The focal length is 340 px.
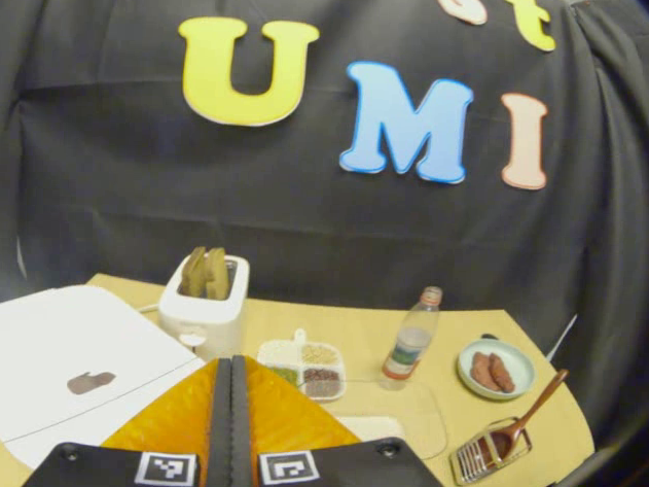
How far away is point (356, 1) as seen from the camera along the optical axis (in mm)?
653

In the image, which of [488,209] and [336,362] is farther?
[488,209]

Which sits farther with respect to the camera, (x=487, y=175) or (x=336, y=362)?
(x=487, y=175)

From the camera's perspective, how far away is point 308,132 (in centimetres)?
77.0

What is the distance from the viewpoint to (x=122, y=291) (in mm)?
749

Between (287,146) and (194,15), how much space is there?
47.9 cm

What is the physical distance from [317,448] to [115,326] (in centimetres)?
37.4

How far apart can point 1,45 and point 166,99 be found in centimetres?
55.2

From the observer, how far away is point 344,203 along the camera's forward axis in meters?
0.84

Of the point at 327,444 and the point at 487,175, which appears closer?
the point at 327,444

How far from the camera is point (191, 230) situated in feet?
2.69

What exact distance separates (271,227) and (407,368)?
520 millimetres

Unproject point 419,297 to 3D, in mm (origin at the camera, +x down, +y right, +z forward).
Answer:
(185, 298, 976)

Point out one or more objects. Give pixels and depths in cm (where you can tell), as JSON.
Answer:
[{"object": "light wooden table", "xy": [553, 450]}, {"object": "wooden spoon", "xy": [544, 396]}, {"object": "green plate", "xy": [496, 369]}, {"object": "chopstick holder", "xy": [481, 455]}, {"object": "white toaster", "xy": [205, 314], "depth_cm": 47.8}, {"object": "small bottle", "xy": [410, 339], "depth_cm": 55.9}]

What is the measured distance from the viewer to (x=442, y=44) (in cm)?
71.7

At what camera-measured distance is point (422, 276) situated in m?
0.95

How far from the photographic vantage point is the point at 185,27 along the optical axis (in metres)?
0.61

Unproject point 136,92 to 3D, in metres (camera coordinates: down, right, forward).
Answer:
(-0.445, -0.457, 0.651)
